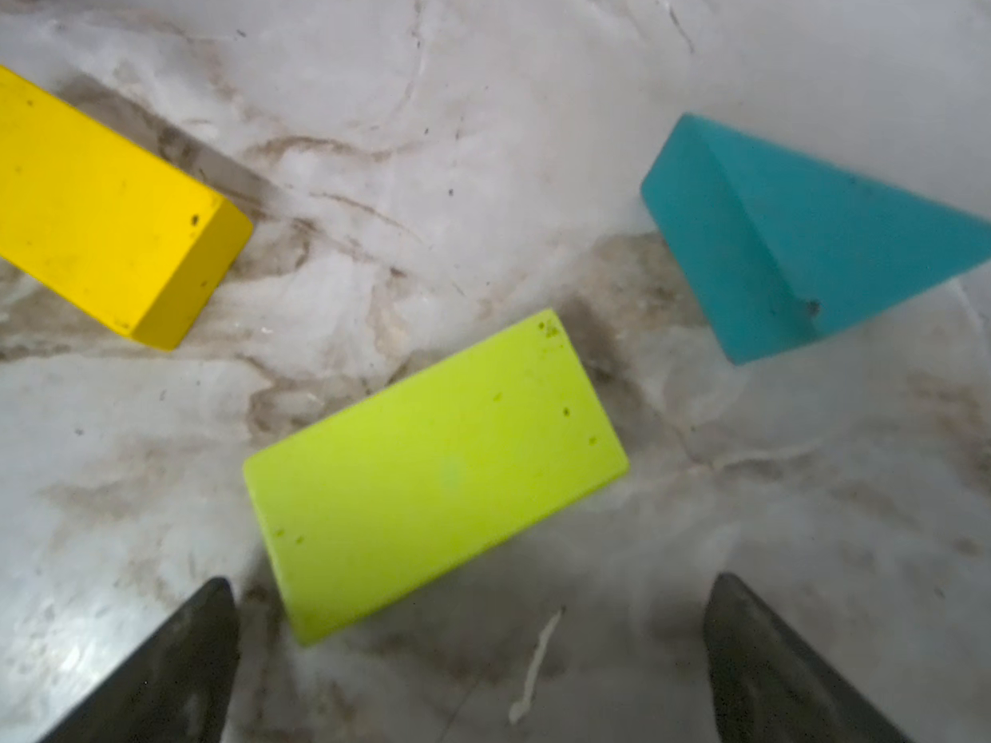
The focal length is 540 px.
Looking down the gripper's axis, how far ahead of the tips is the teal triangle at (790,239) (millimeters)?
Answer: It's 19 mm.
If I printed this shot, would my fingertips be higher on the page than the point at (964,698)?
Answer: Yes.
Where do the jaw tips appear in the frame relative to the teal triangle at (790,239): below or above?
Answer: In the frame, the jaw tips are below the teal triangle at (790,239).
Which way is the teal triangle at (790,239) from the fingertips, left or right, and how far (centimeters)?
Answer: Estimate: 5.0 cm to the right.
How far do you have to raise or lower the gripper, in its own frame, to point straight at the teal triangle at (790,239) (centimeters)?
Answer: It's 5.7 cm up in the gripper's frame.
